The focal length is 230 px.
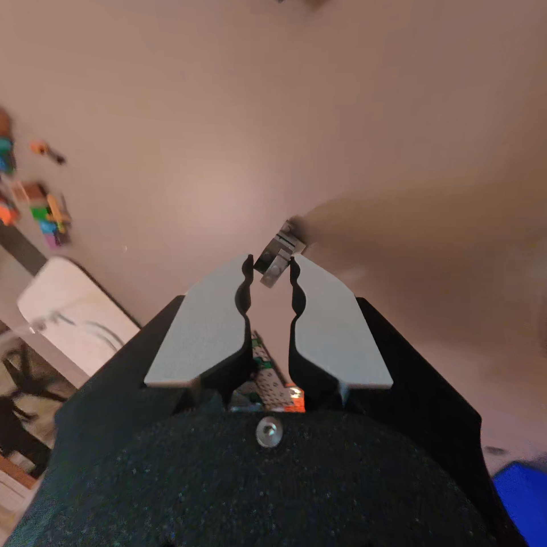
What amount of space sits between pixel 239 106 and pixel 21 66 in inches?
7.01

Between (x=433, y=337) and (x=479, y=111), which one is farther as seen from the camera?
(x=433, y=337)

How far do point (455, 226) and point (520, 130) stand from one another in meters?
0.06

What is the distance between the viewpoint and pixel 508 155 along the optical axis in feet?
0.44

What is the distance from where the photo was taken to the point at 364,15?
0.12m

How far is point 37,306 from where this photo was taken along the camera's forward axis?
0.994 ft

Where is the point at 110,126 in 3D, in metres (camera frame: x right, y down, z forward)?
(-0.129, -0.116, 0.181)

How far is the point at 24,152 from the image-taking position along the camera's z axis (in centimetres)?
20.9

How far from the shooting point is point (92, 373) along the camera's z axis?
1.132 feet

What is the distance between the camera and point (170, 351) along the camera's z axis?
0.07m

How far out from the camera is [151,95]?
164 mm

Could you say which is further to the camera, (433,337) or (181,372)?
(433,337)

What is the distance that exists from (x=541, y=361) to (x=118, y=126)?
1.258 ft

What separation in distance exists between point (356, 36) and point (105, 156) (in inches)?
7.91

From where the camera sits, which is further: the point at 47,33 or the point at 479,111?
the point at 47,33

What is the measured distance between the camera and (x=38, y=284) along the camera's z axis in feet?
0.93

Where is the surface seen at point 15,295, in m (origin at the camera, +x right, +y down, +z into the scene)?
(-0.349, 0.029, 0.310)

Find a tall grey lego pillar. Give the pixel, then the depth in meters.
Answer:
(278, 254), 0.132 meters

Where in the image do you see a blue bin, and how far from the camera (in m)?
(521, 500), 0.216 m
